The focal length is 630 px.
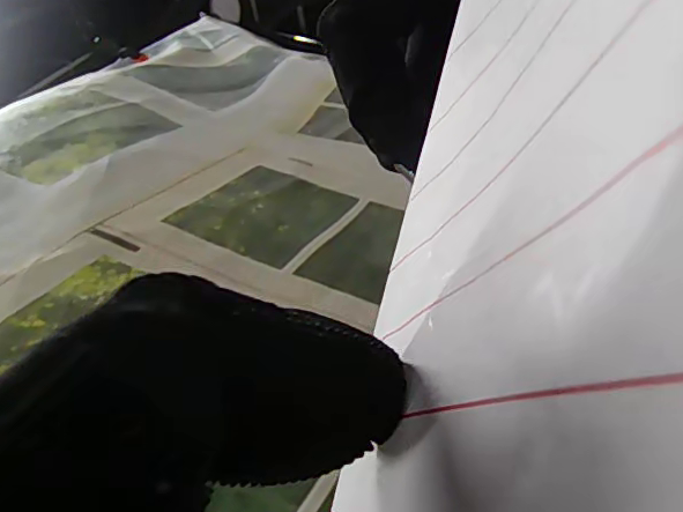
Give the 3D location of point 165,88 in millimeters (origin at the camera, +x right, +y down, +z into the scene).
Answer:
(-274, -265, 1141)

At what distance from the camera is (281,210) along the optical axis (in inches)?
33.30

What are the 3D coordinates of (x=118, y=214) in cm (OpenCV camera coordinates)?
(-26.5, -4.6, 85.1)

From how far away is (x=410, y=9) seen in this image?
0.736ft

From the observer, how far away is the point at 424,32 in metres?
0.23

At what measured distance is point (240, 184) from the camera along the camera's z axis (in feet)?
2.95

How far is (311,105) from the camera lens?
108.1 centimetres

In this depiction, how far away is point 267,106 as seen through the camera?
3.532 feet

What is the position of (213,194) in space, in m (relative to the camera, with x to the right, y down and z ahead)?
(-0.159, -0.075, 0.881)

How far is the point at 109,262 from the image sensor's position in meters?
0.78

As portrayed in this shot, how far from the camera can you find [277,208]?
0.85 metres

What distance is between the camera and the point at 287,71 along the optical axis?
46.91 inches
